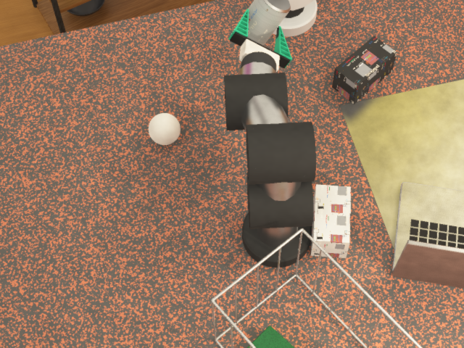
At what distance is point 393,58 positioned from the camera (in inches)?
72.30

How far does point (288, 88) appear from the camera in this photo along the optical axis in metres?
1.872

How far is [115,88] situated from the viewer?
6.157 feet

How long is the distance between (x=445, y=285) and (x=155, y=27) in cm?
89.1

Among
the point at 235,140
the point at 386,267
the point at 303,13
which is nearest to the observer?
the point at 386,267

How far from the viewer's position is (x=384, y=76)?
1.872 meters

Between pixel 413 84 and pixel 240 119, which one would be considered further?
pixel 413 84

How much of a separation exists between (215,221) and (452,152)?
0.532 meters

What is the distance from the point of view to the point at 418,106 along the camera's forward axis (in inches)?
72.44

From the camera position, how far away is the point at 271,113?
4.884 ft

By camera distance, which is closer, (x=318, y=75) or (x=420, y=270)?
(x=420, y=270)

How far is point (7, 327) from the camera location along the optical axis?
159.4 cm

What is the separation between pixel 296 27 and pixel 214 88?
24.3cm

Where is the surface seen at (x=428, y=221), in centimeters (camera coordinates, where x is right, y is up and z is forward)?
(39.7, -9.6, 168.2)

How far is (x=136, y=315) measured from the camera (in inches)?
63.09

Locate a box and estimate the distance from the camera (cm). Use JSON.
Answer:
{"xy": [331, 220], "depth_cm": 162.1}

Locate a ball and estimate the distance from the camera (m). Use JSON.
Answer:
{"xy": [164, 129], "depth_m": 1.745}

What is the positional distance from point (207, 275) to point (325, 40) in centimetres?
65.1

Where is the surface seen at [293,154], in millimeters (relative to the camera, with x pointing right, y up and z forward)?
(105, 33, 1418)
